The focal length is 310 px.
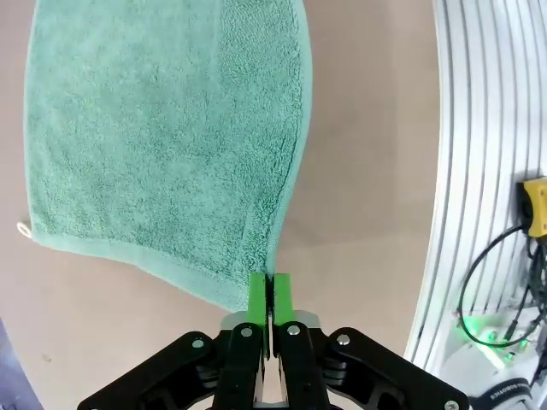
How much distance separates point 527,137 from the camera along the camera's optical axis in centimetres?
35.2

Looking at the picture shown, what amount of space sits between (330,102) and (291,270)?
15.1 centimetres

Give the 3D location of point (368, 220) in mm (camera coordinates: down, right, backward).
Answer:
(10, 84, -263)

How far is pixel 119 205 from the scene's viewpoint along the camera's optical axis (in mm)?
275

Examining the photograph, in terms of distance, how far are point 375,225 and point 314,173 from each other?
0.072 metres

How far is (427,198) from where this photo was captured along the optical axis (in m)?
0.253

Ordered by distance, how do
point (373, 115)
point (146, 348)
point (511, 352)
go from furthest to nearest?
point (511, 352), point (146, 348), point (373, 115)

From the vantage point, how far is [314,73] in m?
0.238

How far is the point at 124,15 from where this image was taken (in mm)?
234

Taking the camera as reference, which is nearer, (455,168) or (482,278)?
(455,168)

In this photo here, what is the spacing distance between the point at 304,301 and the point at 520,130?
1.330 feet

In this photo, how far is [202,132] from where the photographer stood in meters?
0.251

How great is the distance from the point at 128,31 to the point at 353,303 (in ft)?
1.111

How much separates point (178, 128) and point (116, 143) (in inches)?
2.60

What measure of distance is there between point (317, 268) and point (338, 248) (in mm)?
26

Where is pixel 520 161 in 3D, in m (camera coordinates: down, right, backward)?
(-0.074, 0.375, -0.361)

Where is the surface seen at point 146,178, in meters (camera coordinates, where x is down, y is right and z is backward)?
(-0.029, -0.115, -0.267)

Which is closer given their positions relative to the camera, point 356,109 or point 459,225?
point 356,109

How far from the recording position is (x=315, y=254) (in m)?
0.273

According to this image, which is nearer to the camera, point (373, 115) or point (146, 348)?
point (373, 115)

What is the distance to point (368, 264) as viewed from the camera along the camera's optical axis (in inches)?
10.70

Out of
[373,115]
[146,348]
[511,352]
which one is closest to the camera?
[373,115]

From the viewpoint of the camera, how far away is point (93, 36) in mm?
241
